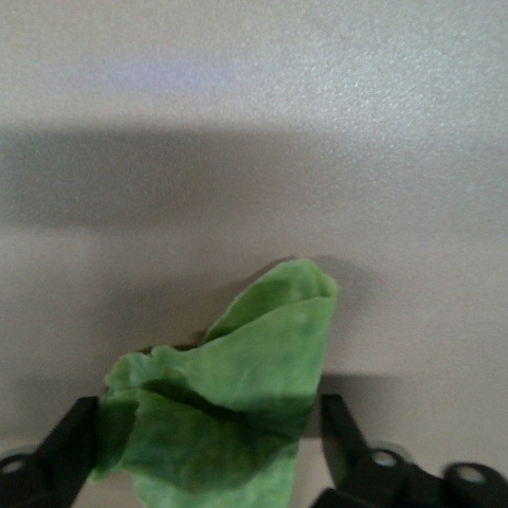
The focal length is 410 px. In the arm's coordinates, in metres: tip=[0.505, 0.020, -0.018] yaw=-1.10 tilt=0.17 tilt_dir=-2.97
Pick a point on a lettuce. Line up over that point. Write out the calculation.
Lettuce: at (204, 422)
Going straight down, the gripper lands at: (211, 404)
Offset right in the picture ≈ 0.002 m
Offset up in the picture ≈ 0.017 m (as if seen from straight overhead; perspective puts the point's pixel below the landing spot)
Picture right, in the arm's axes = (cos(yaw), sin(yaw)) = (cos(-1.10), sin(-1.10)) = (0.454, -0.891)
Picture up, in the arm's axes = (-sin(yaw), cos(yaw)) = (0.891, 0.454)
Move = offset right × picture right + offset up × picture up = 0.002 × (0.454, -0.891) + 0.017 × (0.891, 0.454) = (0.016, 0.006) m
Target = tip + move = (0.505, 0.020) + (0.016, 0.006) = (0.521, 0.026) m
Distance to move = √(0.016² + 0.006²) = 0.017 m
Lined up before moving (within 0.02 m)? 0.017 < 0.02, so yes
